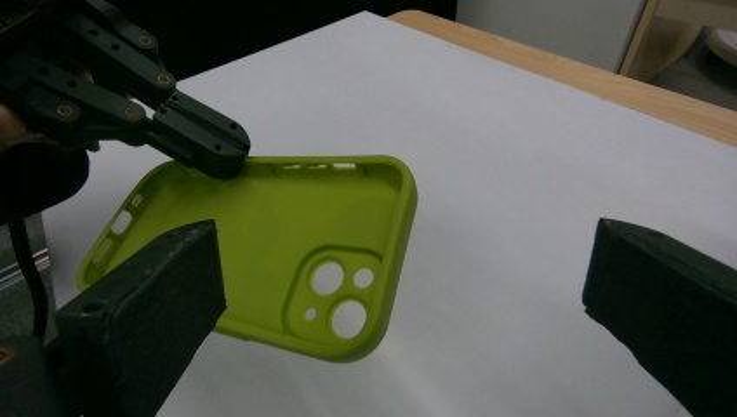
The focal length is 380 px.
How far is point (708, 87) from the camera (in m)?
1.408
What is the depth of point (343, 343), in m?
0.115
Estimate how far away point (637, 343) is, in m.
0.078
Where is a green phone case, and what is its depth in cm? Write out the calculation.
Pixel: (313, 212)
Opposite edges: (225, 332), (267, 158)
Size in the image = √((267 − 225)² + (332 − 158)²) = 179 px
Actual size ≈ 7.6 cm
Depth = focal length × actual size / size in the image = 380 × 7.6 / 179 = 16.1 cm
